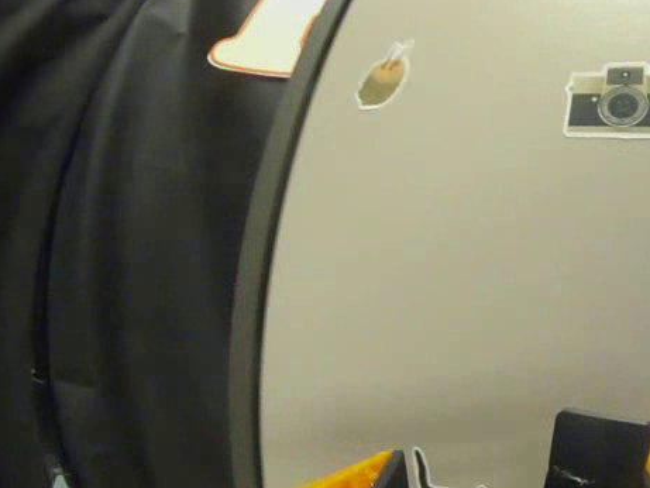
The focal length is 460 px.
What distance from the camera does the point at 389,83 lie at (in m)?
0.228

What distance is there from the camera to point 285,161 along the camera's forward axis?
0.881ft

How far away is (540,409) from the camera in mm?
138

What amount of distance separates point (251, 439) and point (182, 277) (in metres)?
0.375

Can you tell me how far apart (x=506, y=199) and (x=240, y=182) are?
18.46 inches

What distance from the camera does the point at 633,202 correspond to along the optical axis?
12.6cm

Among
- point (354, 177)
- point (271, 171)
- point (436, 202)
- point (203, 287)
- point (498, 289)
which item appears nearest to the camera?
point (498, 289)

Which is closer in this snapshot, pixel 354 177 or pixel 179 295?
pixel 354 177

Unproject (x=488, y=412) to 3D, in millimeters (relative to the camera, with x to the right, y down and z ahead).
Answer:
(58, 74, 153)

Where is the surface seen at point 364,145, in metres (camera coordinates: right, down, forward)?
(0.018, -0.057, 0.228)

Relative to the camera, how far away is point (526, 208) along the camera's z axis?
15.6 cm

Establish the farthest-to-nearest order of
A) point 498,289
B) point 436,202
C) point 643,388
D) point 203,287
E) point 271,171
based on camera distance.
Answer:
point 203,287 → point 271,171 → point 436,202 → point 498,289 → point 643,388

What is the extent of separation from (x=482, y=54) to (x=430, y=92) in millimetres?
33

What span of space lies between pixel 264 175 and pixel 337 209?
0.067 meters

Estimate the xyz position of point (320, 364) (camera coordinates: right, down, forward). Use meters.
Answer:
(-0.005, 0.067, 0.221)

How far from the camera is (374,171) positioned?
8.61 inches

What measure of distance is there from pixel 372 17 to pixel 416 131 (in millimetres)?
120

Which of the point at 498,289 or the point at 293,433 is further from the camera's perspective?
the point at 293,433

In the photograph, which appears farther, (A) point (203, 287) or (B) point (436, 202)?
(A) point (203, 287)

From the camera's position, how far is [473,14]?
0.660 ft

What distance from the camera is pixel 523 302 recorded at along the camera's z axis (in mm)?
150

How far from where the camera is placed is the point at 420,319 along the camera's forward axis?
0.599ft

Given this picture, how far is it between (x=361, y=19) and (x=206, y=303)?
44.1 cm
